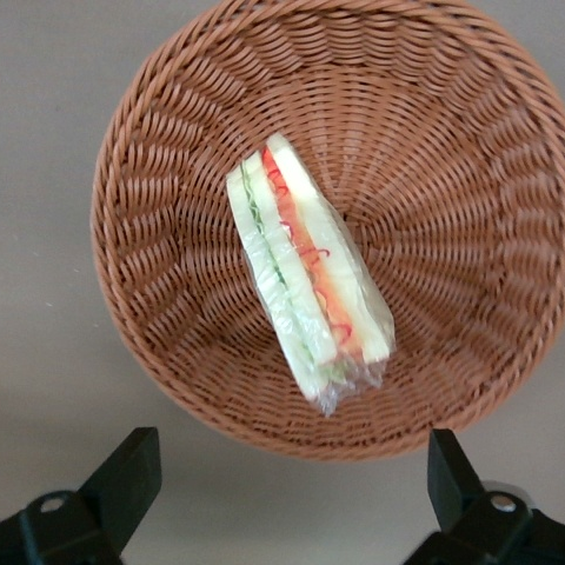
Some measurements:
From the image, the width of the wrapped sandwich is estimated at 56mm.
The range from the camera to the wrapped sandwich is 220mm.
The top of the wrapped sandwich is 128mm above the table.
